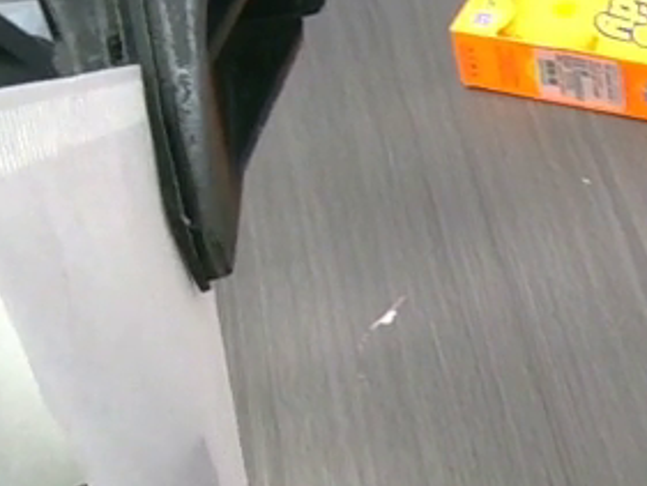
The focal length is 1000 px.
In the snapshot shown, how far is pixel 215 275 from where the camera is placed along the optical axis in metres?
0.18

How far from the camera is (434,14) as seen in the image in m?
0.64

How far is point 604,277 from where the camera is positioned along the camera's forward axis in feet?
1.56

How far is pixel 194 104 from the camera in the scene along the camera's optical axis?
0.18m

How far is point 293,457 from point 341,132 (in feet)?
0.68

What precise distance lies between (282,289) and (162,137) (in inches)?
14.41

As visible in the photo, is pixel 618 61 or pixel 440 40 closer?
pixel 618 61

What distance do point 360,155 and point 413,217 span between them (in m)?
0.06

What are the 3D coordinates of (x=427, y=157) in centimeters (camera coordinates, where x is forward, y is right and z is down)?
(56.4, 6.0, -4.7)

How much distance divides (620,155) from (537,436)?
17.1 centimetres

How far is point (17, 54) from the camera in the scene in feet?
1.57

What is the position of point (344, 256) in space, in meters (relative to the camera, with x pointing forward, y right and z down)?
(0.538, 0.013, 0.008)

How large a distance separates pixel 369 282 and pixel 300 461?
10.4 cm

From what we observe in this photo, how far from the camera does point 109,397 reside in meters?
0.13

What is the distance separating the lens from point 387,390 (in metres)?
0.48

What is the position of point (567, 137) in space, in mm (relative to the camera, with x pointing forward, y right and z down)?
(540, 134, -58)

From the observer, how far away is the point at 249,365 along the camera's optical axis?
51.3 centimetres

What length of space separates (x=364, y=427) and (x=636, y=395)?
5.04 inches

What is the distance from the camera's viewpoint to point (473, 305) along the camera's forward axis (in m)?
0.49

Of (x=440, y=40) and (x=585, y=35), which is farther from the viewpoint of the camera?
(x=440, y=40)
